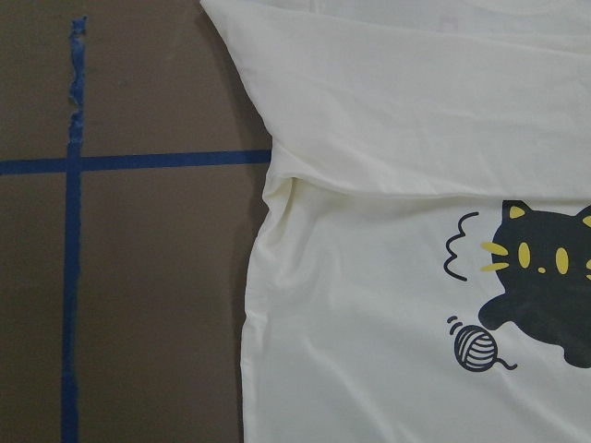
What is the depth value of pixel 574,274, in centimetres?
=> 31.5 cm
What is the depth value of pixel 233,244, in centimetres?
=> 29.4 cm
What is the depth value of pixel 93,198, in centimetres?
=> 28.9 cm
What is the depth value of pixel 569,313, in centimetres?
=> 30.8 cm
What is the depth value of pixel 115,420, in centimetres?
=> 26.2 cm
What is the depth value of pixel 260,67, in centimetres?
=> 32.3 cm
